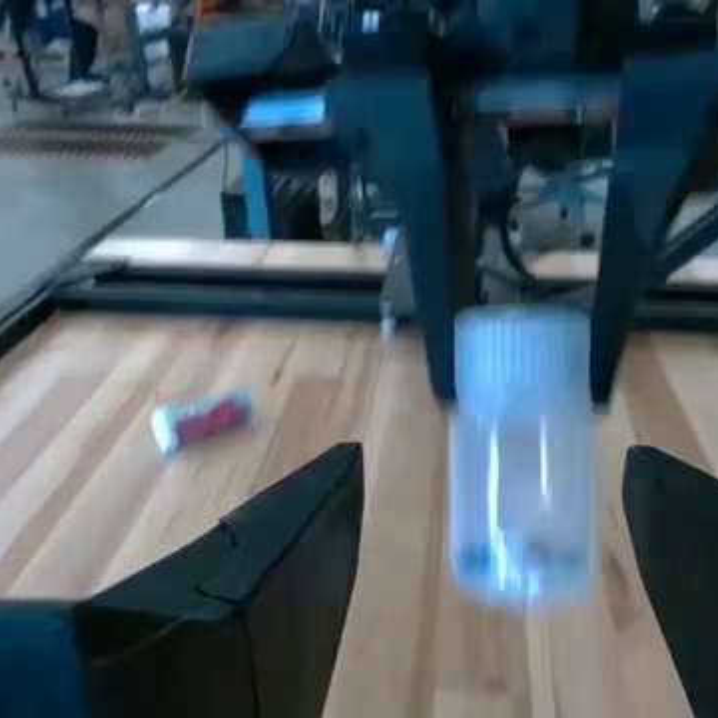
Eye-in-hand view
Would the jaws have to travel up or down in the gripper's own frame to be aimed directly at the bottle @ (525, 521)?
down
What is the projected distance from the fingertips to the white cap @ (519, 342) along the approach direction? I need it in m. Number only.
0.036
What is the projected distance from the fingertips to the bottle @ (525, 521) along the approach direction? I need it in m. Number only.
0.023
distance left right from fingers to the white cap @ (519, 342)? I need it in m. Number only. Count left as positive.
-0.005
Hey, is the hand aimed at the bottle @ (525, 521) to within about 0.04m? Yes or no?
yes
